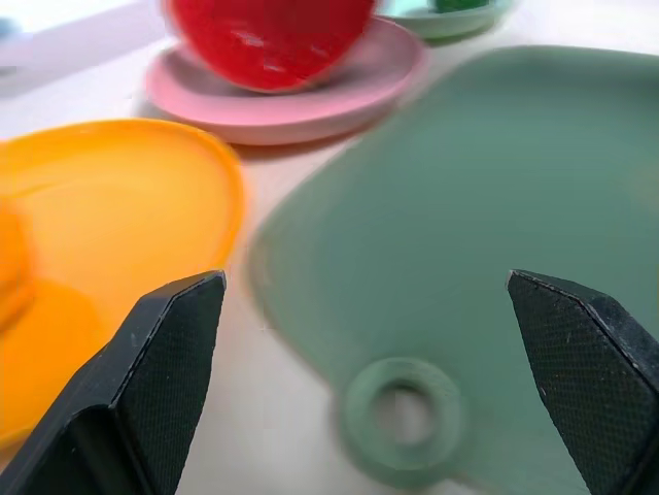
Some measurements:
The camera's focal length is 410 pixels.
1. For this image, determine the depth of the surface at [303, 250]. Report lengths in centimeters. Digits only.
18.4
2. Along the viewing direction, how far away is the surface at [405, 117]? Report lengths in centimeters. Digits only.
25.9
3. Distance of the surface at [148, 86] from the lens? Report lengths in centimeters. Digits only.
27.8
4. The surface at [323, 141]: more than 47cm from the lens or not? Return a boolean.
false
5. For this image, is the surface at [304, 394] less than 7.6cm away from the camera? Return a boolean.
false
